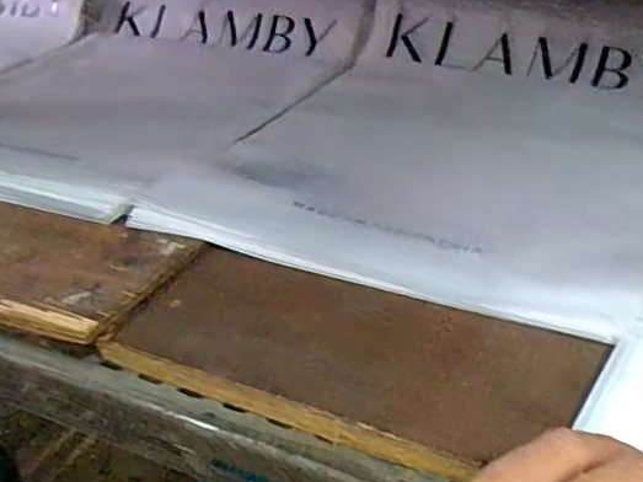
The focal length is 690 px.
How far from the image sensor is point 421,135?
537 millimetres

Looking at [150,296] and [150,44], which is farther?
[150,44]

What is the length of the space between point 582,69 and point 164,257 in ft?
1.247

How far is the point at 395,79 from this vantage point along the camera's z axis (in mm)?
620

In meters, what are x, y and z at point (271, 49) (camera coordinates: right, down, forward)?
(-0.049, -0.192, 0.718)

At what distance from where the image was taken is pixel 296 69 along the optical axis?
26.13 inches

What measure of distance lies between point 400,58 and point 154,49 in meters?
0.283

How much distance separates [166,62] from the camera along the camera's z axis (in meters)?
0.733

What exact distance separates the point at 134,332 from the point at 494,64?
40.4 cm

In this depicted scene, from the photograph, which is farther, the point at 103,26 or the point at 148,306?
the point at 103,26

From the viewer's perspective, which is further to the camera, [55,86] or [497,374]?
[55,86]

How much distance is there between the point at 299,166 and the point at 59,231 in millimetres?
159

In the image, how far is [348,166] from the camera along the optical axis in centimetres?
49.5

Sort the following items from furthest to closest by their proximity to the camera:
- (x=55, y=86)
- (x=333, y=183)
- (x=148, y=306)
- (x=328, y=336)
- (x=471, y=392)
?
(x=55, y=86) > (x=333, y=183) > (x=148, y=306) > (x=328, y=336) > (x=471, y=392)

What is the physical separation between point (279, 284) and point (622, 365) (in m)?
0.181

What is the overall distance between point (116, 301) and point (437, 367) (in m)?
0.174

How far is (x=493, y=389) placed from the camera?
0.290 metres

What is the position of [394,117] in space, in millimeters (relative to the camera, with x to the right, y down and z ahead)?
(60, -100, 564)

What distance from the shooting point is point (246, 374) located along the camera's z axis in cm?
32.4

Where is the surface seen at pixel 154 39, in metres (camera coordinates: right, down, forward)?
(-0.179, -0.218, 0.789)

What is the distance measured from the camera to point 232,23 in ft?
2.486

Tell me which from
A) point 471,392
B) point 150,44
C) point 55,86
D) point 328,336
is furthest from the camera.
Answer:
point 150,44

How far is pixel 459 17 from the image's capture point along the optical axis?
2.045 feet
